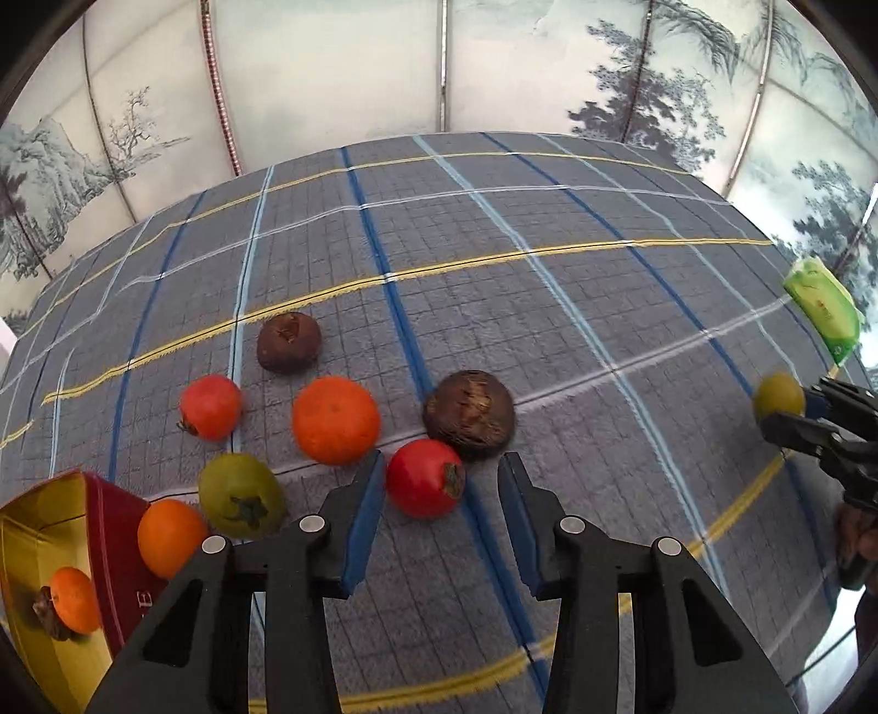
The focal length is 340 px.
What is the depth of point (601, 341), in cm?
18.7
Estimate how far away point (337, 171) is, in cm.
32.7
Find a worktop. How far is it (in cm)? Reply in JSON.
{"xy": [549, 307], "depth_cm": 20.1}
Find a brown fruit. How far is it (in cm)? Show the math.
Pixel: (470, 412)
Opposite edges: (436, 388), (512, 439)
Apparent size = sqrt((512 - 436)^2 + (439 - 388)^2) = 92 px
Actual size ≈ 3.9 cm
Distance = focal length * actual size / apparent size = 340 * 3.9 / 92 = 14.4 cm
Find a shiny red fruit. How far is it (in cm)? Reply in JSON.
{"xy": [426, 478], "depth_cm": 11.6}
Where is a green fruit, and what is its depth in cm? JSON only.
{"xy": [242, 495], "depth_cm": 10.3}
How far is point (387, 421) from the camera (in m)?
0.16
